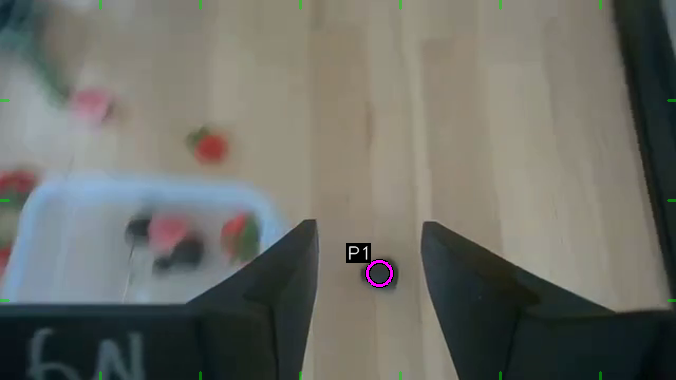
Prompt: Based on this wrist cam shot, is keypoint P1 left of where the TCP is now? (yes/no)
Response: No

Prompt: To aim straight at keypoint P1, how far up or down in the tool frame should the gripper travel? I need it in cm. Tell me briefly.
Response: Should be 9.0 cm down.

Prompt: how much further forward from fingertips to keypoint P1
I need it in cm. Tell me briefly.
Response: That'd be 11.7 cm.

